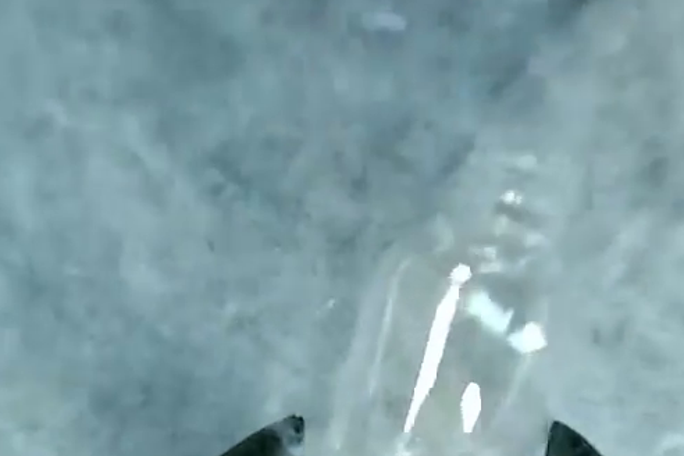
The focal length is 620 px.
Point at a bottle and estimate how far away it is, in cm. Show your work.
Position in the image: (438, 410)
Opposite edges: (339, 378), (518, 454)
Size in pixels = √((518 − 339)² + (454 − 378)²) = 194 px
True size ≈ 5.0 cm
Depth = focal length × true size / size in pixels = 620 × 5.0 / 194 = 16.0 cm
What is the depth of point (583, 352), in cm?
14.3
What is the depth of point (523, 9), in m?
0.110
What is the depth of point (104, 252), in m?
0.143
